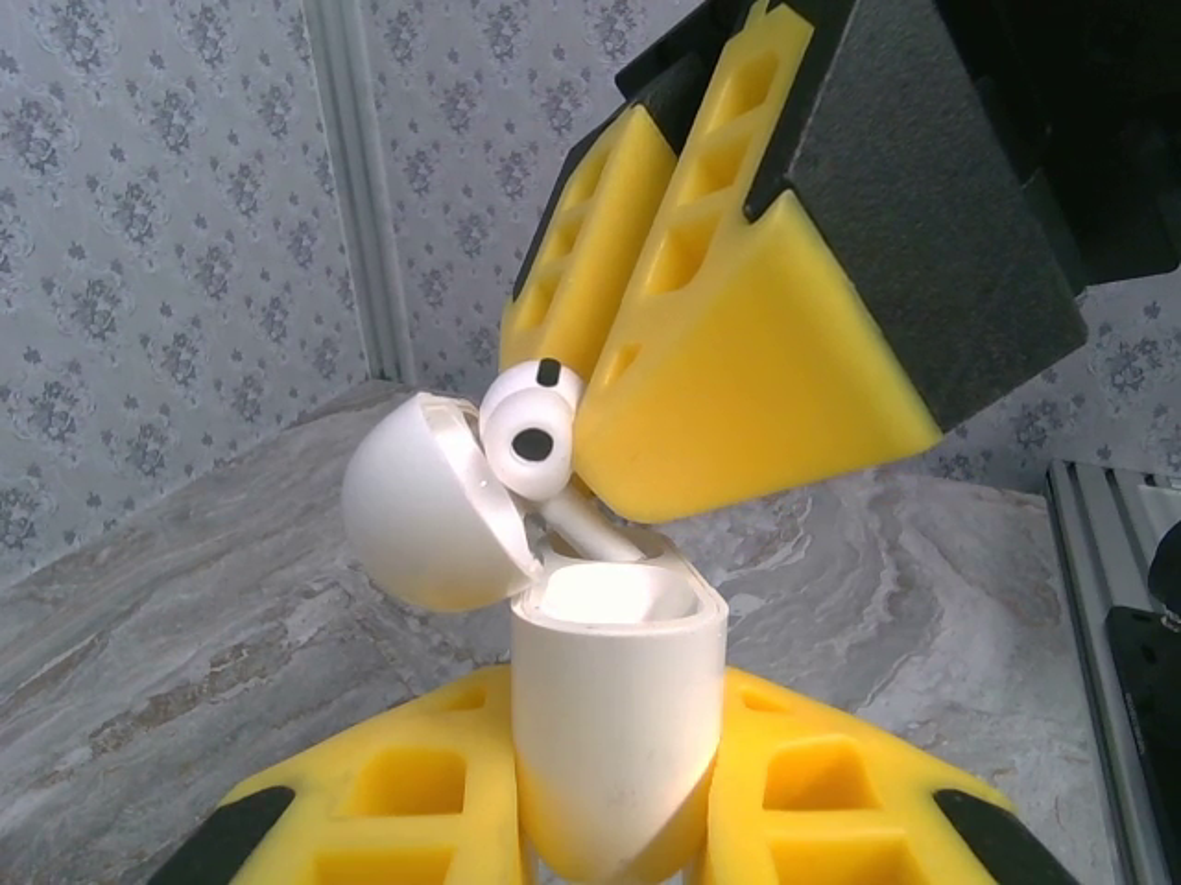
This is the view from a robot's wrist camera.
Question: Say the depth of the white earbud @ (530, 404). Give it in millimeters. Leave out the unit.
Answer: 86

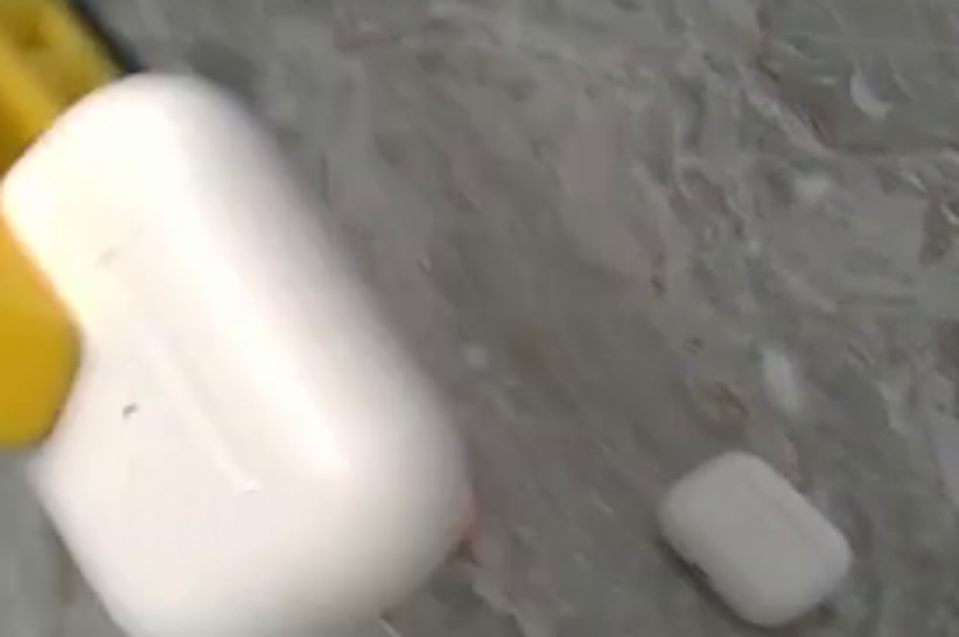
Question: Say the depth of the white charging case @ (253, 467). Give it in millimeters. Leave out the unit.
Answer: 129

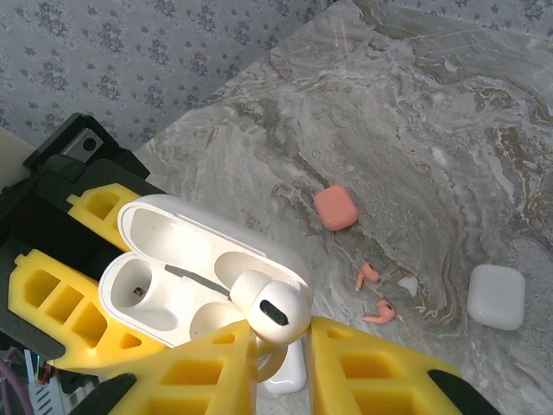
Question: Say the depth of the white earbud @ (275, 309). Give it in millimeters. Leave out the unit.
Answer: 80

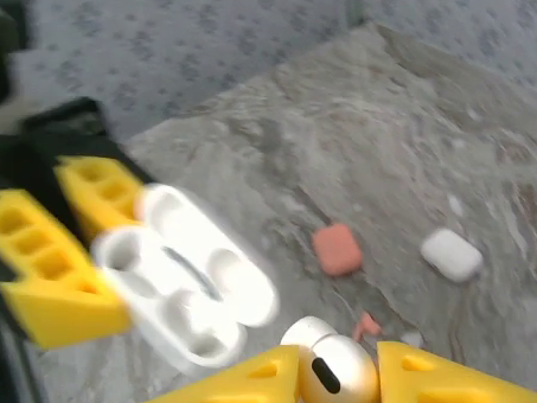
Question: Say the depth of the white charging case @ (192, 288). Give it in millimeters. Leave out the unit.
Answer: 151

